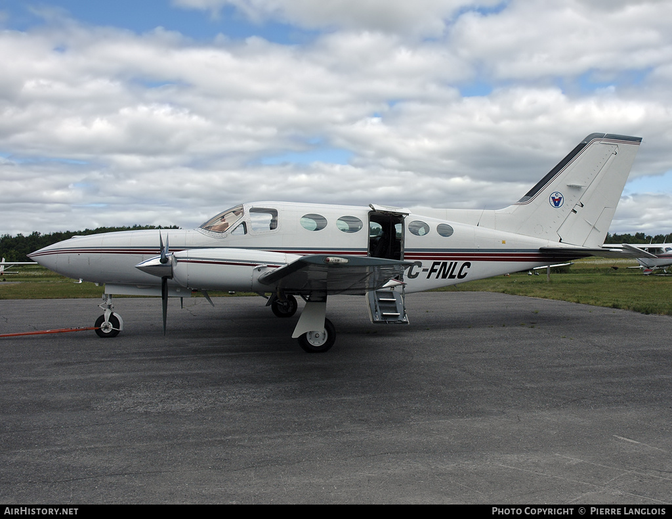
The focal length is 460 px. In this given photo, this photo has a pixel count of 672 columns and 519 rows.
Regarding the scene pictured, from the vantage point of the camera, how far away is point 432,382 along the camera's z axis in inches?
266

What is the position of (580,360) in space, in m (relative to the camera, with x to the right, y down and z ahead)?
(4.32, 1.78, 8.13)

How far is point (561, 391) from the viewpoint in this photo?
20.7 feet

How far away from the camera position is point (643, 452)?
4344mm

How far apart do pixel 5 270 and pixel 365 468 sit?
4744 centimetres

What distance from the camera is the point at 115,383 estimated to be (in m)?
6.60

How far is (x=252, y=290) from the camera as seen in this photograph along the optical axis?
8.33 metres

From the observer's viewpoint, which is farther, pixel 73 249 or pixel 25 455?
pixel 73 249

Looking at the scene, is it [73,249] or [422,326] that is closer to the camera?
[73,249]

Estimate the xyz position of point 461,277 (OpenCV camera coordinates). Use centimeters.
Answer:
(307, 44, 1123)

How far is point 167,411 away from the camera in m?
5.48

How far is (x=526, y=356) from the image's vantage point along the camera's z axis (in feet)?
27.6

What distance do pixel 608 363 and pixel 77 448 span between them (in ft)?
26.1

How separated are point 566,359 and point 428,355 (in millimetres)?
2411

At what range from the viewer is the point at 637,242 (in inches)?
2781

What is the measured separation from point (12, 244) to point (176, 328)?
54.8 meters

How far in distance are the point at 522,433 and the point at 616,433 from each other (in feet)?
3.21

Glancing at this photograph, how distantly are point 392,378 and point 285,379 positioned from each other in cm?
162

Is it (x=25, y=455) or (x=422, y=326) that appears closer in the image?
(x=25, y=455)

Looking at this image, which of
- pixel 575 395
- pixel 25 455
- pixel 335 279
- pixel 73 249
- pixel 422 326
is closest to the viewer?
pixel 25 455

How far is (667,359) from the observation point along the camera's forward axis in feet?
26.7

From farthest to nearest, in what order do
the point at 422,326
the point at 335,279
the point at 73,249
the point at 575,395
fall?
the point at 422,326 → the point at 73,249 → the point at 335,279 → the point at 575,395

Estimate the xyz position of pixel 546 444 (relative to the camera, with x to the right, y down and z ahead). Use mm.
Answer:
(2087, 1827, 4547)
